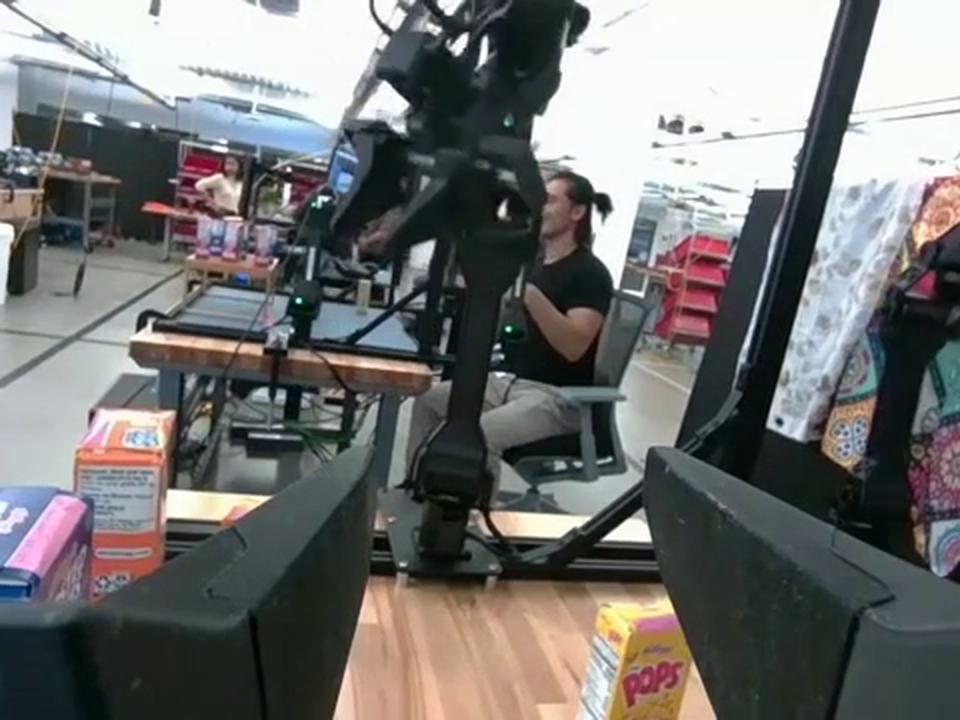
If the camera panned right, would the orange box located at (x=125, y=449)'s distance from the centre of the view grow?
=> yes
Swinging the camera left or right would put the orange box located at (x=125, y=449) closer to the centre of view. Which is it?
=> left
